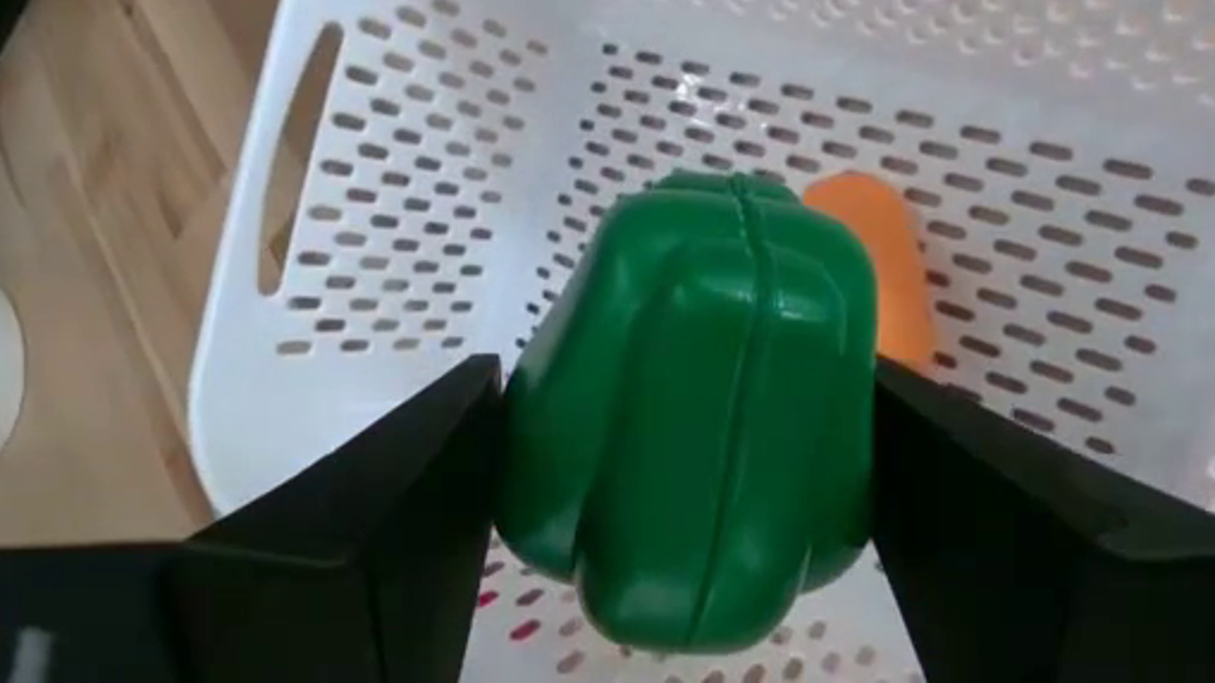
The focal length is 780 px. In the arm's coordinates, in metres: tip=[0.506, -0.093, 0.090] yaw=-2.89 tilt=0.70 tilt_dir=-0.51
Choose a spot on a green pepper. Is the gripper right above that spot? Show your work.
Green pepper: at (695, 404)
Spot straight below the gripper: (684, 385)
Error right in the picture ≈ 0.013 m
Error up in the picture ≈ 0.000 m
Picture right, in the arm's axes = (cos(yaw), sin(yaw)) = (cos(-2.89), sin(-2.89)) = (-0.969, -0.249)
Picture up, in the arm's axes = (-sin(yaw), cos(yaw)) = (0.249, -0.969)
Move = error right × picture right + error up × picture up = 0.013 × (-0.969, -0.249) + 0.000 × (0.249, -0.969) = (-0.013, -0.003) m
New position = tip + move = (0.506, -0.093) + (-0.013, -0.003) = (0.493, -0.096) m
Length of the move = √((-0.013)² + (-0.003)²) = 0.013 m
Lined up (within 0.02 m)? 0.013 < 0.02, so yes
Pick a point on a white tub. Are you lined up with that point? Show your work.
White tub: at (1168, 41)
Spot straight below the gripper: (684, 385)
Error right in the picture ≈ 0.064 m
Error up in the picture ≈ 0.056 m
Picture right, in the arm's axes = (cos(yaw), sin(yaw)) = (cos(-2.89), sin(-2.89)) = (-0.969, -0.249)
Picture up, in the arm's axes = (-sin(yaw), cos(yaw)) = (0.249, -0.969)
Move = error right × picture right + error up × picture up = 0.064 × (-0.969, -0.249) + 0.056 × (0.249, -0.969) = (-0.048, -0.070) m
New position = tip + move = (0.506, -0.093) + (-0.048, -0.070) = (0.458, -0.163) m
Length of the move = √((-0.048)² + (-0.070)²) = 0.085 m
Lined up (within 0.02 m)? 0.085 ≥ 0.02, so no
